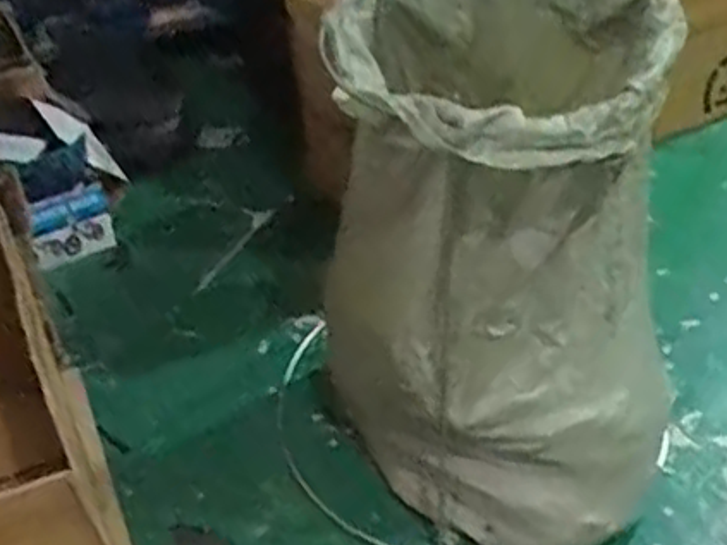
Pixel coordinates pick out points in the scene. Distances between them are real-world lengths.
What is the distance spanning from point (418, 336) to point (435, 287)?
10.6cm

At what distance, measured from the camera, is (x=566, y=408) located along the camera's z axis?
157.9 centimetres

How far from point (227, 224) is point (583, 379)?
3.424 ft

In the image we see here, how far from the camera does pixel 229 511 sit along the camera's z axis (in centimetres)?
178.0

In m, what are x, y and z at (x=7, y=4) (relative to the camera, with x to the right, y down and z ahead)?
(-0.836, -0.630, 2.326)

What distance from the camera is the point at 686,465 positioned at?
1805 millimetres

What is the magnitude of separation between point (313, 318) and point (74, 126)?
2.225 feet

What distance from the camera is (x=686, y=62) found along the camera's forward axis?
2.52 metres

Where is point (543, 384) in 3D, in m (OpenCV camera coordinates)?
(0.286, 0.177, 1.567)

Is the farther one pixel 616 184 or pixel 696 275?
pixel 696 275

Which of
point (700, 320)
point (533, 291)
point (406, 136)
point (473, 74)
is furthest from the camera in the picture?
point (700, 320)

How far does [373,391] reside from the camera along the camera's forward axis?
65.22 inches

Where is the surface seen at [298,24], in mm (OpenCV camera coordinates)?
(-153, -581, 2327)

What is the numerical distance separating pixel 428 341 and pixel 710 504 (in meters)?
0.66

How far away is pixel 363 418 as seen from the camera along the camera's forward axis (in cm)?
172.7

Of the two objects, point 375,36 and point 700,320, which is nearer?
point 375,36

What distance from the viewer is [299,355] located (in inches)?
79.81

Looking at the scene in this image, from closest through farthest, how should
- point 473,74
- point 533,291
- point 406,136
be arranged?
point 406,136, point 533,291, point 473,74

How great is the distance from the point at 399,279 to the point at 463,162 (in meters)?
0.25

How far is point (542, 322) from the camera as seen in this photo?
154.6 cm

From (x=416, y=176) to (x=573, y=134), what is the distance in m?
0.22

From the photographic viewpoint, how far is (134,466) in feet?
6.41
